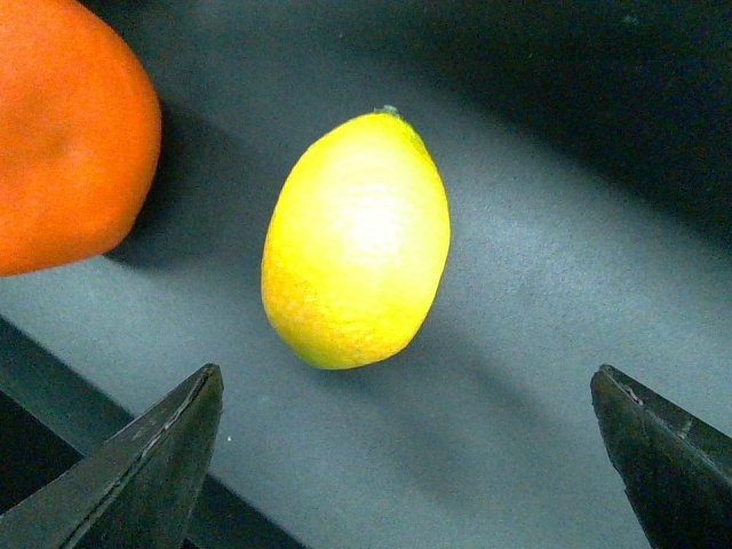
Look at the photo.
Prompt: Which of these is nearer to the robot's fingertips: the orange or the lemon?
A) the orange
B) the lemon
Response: B

